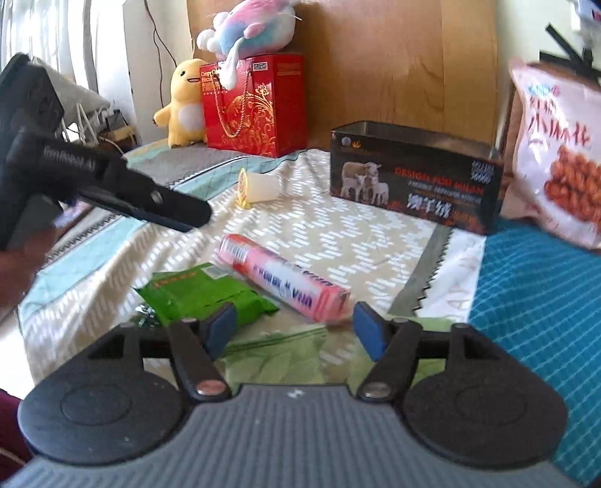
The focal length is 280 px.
Find the difference in distance from the camera, the red gift box @ (255,105) versus the spot at (410,147). Give it in inches. -> 8.2 inches
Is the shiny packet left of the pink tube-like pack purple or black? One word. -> Green
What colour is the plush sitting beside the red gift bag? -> Yellow
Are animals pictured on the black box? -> Yes, pale animals are pictured on its front.
Quick one: depth of the yellow plush toy @ (184,101)? Give it in inches. -> 21.7 inches
